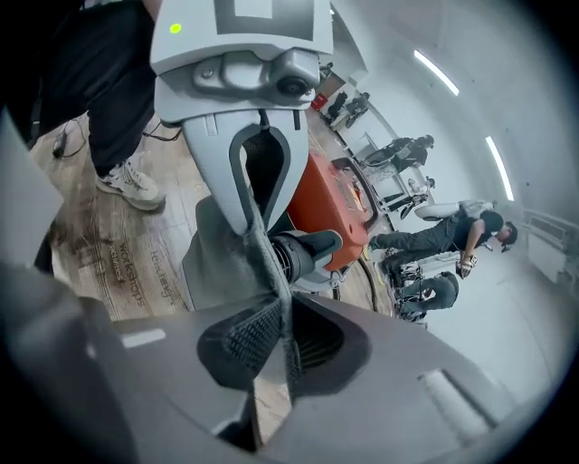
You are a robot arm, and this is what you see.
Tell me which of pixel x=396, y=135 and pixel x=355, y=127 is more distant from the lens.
Pixel x=355, y=127.

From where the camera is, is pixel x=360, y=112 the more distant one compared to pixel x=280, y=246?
Yep.

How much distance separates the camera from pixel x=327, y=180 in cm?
18 cm.

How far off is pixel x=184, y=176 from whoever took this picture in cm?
45 cm.

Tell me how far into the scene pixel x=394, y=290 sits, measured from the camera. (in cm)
177 cm.

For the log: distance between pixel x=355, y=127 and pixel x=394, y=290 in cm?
451 cm.

